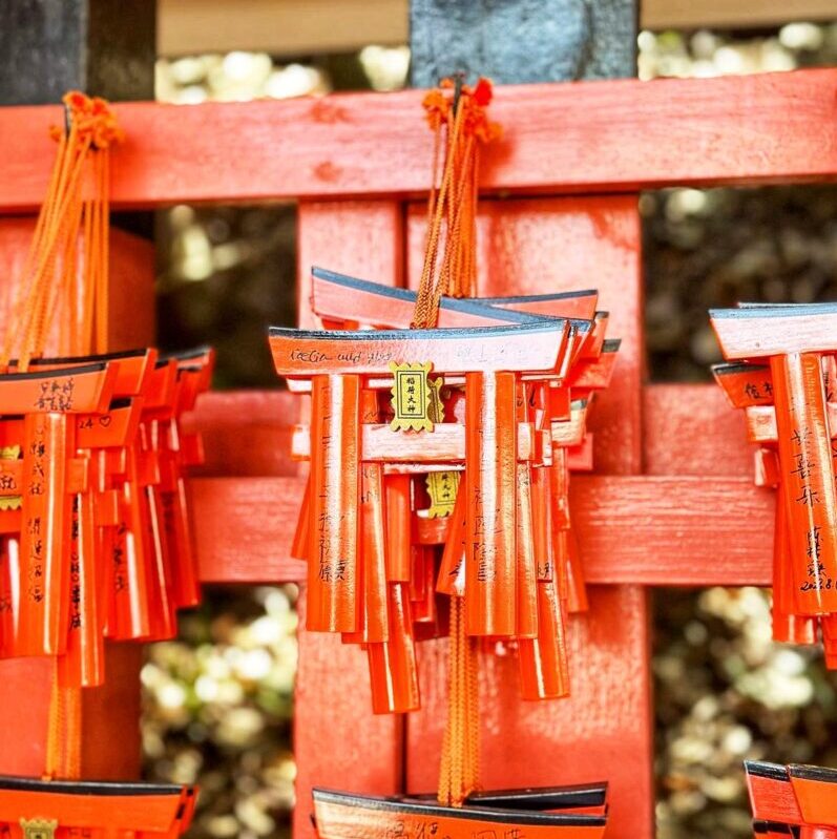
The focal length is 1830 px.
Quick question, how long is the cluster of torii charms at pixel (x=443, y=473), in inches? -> Around 9 in.
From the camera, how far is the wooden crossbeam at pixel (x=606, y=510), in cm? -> Around 113 cm.
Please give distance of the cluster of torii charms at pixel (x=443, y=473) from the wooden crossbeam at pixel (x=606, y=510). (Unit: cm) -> Around 16 cm.
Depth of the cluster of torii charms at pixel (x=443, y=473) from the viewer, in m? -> Around 1.01 m.
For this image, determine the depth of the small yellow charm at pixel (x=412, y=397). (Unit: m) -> Around 0.98 m.
